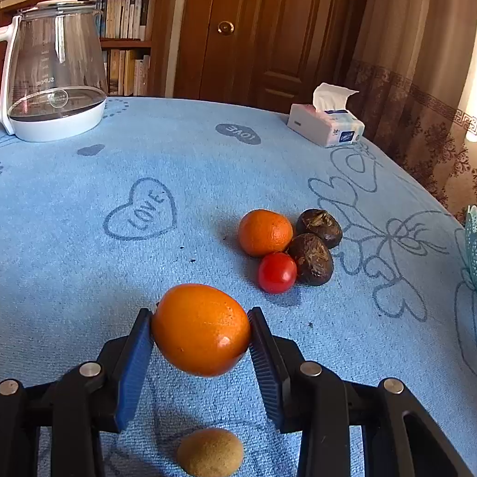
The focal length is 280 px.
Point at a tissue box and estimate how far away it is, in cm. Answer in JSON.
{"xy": [327, 128], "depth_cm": 40.1}
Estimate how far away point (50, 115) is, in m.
0.293
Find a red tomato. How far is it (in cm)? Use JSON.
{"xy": [278, 270], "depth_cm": 17.9}
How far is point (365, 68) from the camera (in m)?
0.835
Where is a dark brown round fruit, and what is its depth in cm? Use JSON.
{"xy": [309, 251], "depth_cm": 18.6}
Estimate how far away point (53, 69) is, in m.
0.278
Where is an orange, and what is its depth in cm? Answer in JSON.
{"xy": [199, 326], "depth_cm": 10.0}
